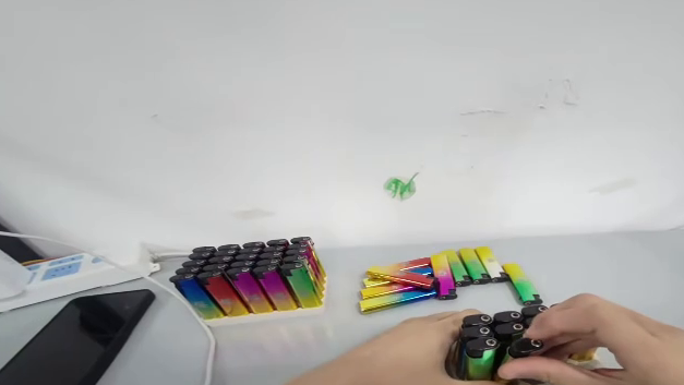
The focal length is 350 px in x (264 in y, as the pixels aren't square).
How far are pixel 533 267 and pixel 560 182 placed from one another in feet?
0.535

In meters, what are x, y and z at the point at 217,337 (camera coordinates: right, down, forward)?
(-0.120, 0.182, 0.337)

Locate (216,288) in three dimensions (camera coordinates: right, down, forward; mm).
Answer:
(-112, 116, 333)

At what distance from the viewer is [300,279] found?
1.065ft

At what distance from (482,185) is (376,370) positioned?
1.055 ft

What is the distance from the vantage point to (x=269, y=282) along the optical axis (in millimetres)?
328

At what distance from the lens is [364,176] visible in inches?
17.73

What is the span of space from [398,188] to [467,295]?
193mm

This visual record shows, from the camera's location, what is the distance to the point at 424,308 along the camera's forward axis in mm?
318

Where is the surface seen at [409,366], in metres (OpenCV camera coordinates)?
(0.037, 0.136, 0.182)

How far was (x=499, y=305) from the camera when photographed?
0.984 ft

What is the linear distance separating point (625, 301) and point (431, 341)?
0.406m

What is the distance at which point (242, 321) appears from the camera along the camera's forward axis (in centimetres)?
35.2

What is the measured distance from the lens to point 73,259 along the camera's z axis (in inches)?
20.16

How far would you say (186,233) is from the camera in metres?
0.518

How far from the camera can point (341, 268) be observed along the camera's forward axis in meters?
0.441
